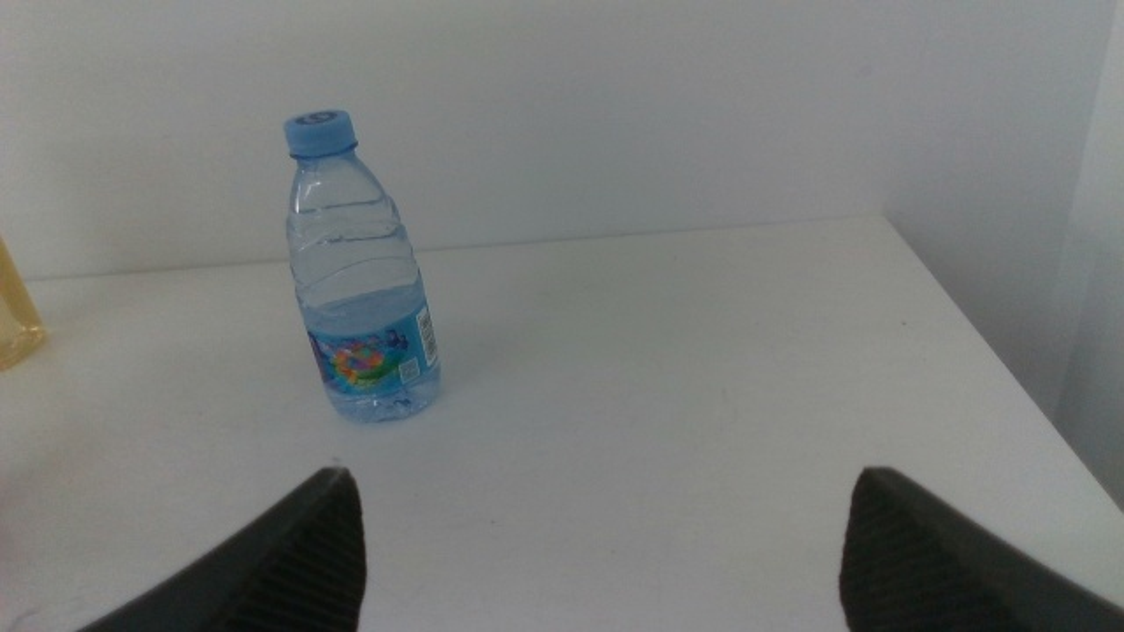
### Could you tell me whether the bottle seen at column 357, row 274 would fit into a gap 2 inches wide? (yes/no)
no

